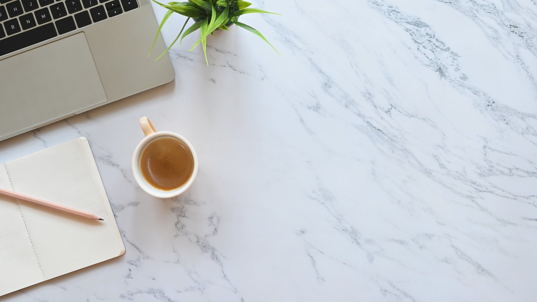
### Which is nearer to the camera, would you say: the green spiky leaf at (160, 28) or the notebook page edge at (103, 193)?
The green spiky leaf.

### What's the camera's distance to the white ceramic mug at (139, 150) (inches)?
16.7 in.

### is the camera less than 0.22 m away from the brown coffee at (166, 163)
Nope.

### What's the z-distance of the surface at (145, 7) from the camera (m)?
0.429 m.

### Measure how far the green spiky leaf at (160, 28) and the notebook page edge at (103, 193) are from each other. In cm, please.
20.6 cm.

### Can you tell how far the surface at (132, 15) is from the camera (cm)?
43.0 cm.

